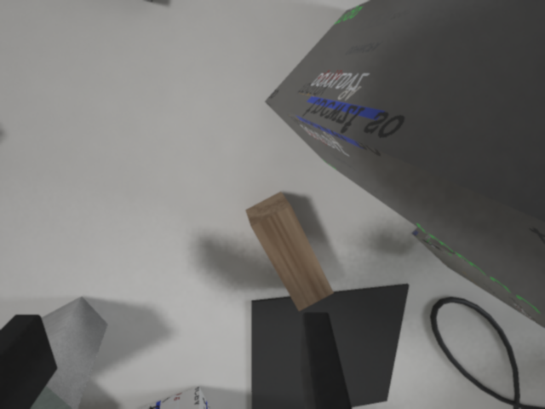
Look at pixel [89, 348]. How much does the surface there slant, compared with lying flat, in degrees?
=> 90 degrees
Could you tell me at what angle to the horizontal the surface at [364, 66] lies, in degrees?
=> 90 degrees
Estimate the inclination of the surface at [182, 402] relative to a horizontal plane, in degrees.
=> 90 degrees
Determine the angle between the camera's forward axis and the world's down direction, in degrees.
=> 24 degrees
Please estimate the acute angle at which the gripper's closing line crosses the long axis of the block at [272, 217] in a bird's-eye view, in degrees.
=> 64 degrees
